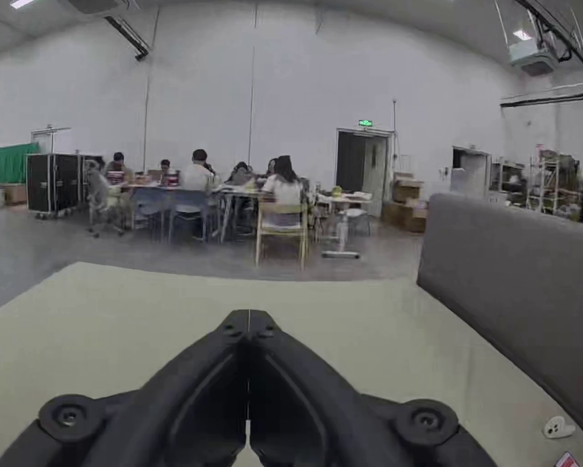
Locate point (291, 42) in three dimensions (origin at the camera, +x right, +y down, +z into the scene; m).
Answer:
(0.152, -4.527, 5.087)

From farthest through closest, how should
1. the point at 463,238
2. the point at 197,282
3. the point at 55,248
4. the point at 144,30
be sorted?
1. the point at 144,30
2. the point at 55,248
3. the point at 197,282
4. the point at 463,238

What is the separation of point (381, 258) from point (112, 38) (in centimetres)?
794.7

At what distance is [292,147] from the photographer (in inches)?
225.15

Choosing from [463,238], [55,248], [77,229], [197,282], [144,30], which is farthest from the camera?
[144,30]

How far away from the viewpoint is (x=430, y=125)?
240.14 inches

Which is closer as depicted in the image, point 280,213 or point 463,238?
point 463,238

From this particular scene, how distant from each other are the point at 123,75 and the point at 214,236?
16.349 ft

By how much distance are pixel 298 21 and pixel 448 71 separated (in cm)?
461.0

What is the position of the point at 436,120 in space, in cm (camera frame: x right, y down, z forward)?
(413.7, -295.1, 609.0)

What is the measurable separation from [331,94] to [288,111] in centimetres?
114.5

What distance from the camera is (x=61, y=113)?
178.09 inches

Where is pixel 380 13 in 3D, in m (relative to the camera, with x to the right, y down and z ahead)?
(2.644, -5.624, 4.976)

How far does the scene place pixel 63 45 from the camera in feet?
12.884

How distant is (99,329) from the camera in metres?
0.711

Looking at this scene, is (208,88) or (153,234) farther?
(208,88)

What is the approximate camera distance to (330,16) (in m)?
5.011

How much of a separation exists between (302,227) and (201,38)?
537.0cm

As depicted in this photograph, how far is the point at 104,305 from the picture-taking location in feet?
2.821

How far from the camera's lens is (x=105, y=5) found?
70.99 inches

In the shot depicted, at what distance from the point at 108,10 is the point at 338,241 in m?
4.930

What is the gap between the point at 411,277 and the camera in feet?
9.148
